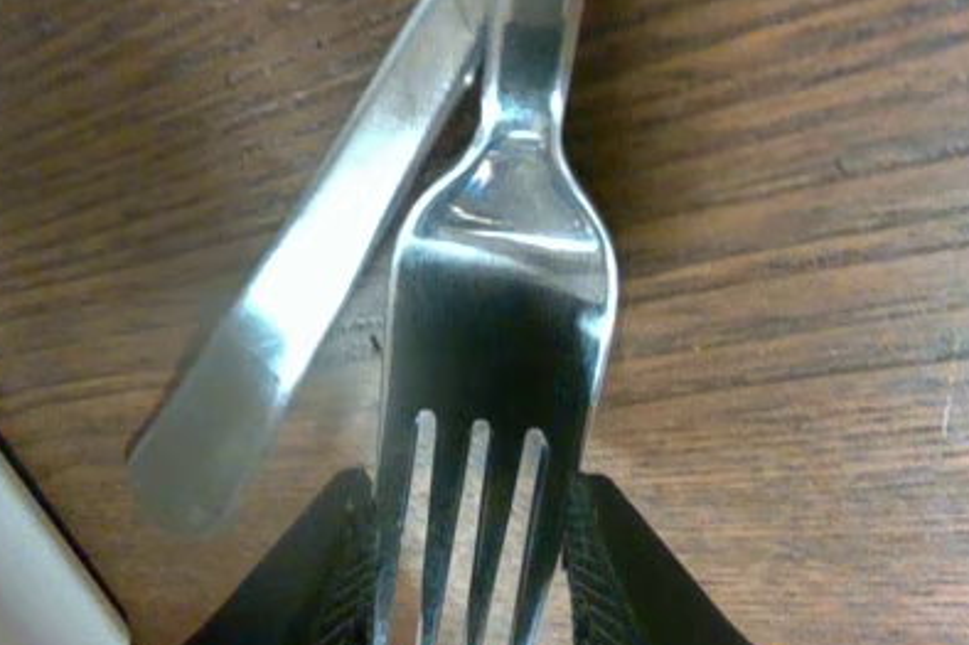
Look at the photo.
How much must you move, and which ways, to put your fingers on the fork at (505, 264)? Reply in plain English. The displacement from the fingertips to the fork at (505, 264) in the end-effector frame is 0.4 cm right, 3.1 cm up and 0.3 cm forward.
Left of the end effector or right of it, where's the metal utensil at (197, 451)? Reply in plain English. In the photo, the metal utensil at (197, 451) is found to the left of the gripper.
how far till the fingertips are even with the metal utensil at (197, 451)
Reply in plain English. In the pointing direction, the distance still to close between the jaws and the metal utensil at (197, 451) is 2.9 cm.
